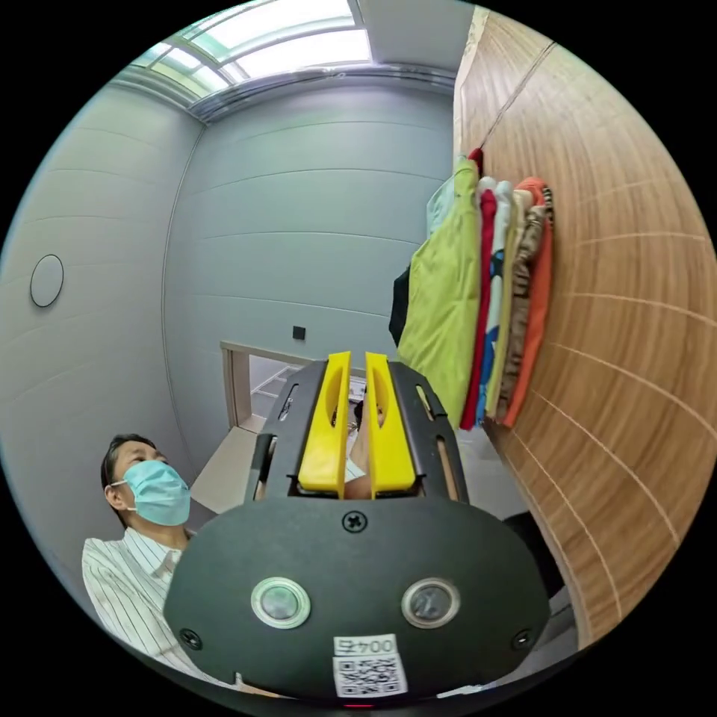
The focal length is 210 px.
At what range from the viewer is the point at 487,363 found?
0.349 metres

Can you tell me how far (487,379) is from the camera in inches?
13.65
